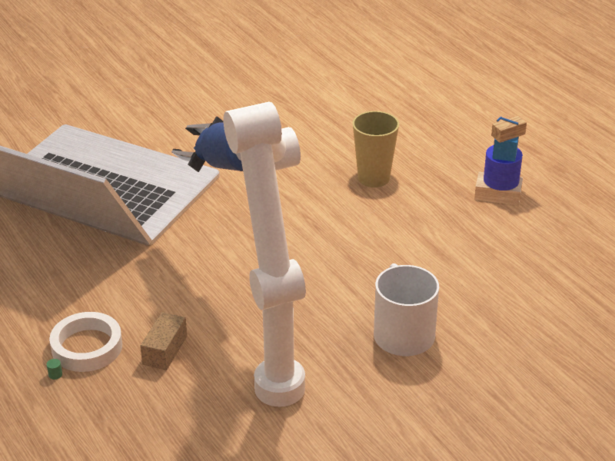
Query: Does the cube seen at [505, 150] or the cap seen at [54, 369] sit farther from the camera?
Result: The cube
Query: How far is the block seen at [508, 129] from me, looking through this camera, in centimeters?
Result: 199 cm
Query: What's the distance to the spot at [551, 319] from the camera position, in centimeters?
Result: 183 cm
Query: Checking: how far is the spot at [94, 351] from my camera right now, in centimeters?
Result: 175 cm
Query: Which sits closer to the camera, the spot at [211, 110] or the spot at [108, 198], in this frame?
Result: The spot at [108, 198]
Query: depth of the spot at [59, 326]
Measure in centimeters.
Result: 179 cm
Query: Between the spot at [280, 241] and the spot at [278, 92], which is at greater depth?
Result: The spot at [278, 92]
